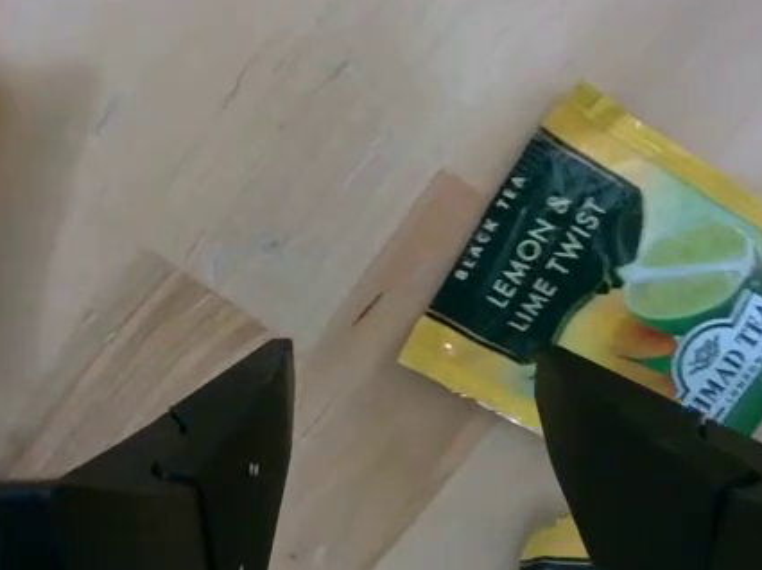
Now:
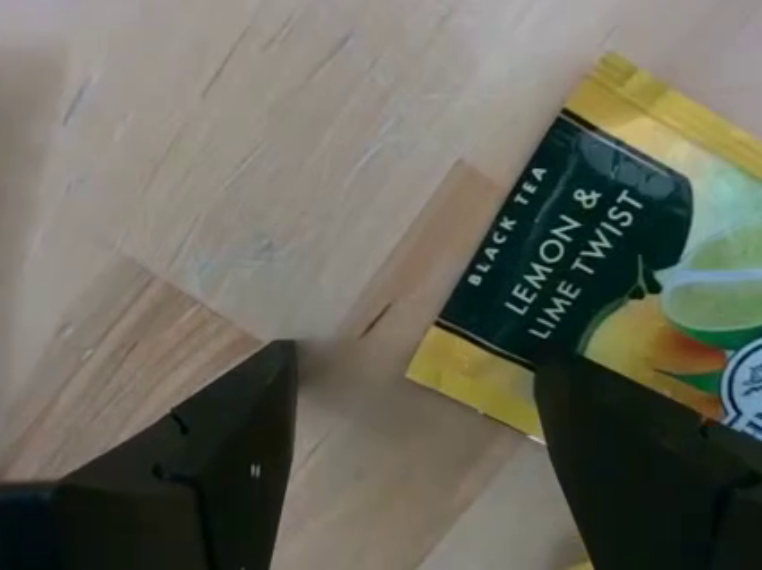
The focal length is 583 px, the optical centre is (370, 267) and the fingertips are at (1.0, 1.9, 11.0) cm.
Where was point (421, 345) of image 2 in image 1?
[412, 334]
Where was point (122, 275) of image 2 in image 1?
[143, 267]
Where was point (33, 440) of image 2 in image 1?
[57, 415]
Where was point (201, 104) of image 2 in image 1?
[217, 117]
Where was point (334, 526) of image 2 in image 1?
[329, 496]
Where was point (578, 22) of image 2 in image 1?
[550, 56]
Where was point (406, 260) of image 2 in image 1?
[398, 257]
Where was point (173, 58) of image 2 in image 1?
[193, 78]
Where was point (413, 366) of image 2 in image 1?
[404, 353]
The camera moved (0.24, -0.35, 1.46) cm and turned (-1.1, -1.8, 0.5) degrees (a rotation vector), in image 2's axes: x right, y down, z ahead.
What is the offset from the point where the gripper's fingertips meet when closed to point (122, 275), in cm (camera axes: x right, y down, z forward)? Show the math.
Match in image 1: (143, 267)
Lens distortion: small
With the camera's turn undone = (143, 267) rotated by (1.1, 1.8, -0.5) degrees = (164, 258)
Disparity in x = 164 - 122 = 42 px
Pixels from centre = 164 - 370 = -206 px
Depth = (focal length * move right - pixels from centre * move ahead) / disparity = (583 * 0.24 - (-206) * 1.46) / 42 = (139.92 - (-300.76)) / 42 = 440.68 / 42 = 10.5 cm
Right of the camera = (x - centre x) * depth / focal length = (122 - 370) * 10.5 / 583 = -4.5 cm
Down from the camera = (y - centre y) * depth / focal length = (275 - 267) * 10.5 / 583 = 0.1 cm
From the fingertips = (right, down, depth) - fingertips = (-4.5, 0.1, 10.5) - (1.0, 1.9, 11.0) = (-5.5, -1.8, -0.5) cm
Between the fingers? no
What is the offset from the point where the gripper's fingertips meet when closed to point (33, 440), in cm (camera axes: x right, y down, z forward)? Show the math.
Match in image 1: (57, 415)
Lens distortion: small
With the camera's turn undone = (57, 415) rotated by (1.1, 1.8, -0.5) degrees = (83, 403)
Disparity in x = 83 - 33 = 50 px
Pixels from centre = 83 - 370 = -287 px
Depth = (focal length * move right - pixels from centre * move ahead) / disparity = (583 * 0.24 - (-287) * 1.46) / 50 = (139.92 - (-419.02)) / 50 = 558.94 / 50 = 11.2 cm
Right of the camera = (x - centre x) * depth / focal length = (33 - 370) * 11.2 / 583 = -6.5 cm
Down from the camera = (y - centre y) * depth / focal length = (440 - 267) * 11.2 / 583 = 3.3 cm
From the fingertips = (right, down, depth) - fingertips = (-6.5, 3.3, 11.2) - (1.0, 1.9, 11.0) = (-7.5, 1.4, 0.2) cm
Between the fingers? no
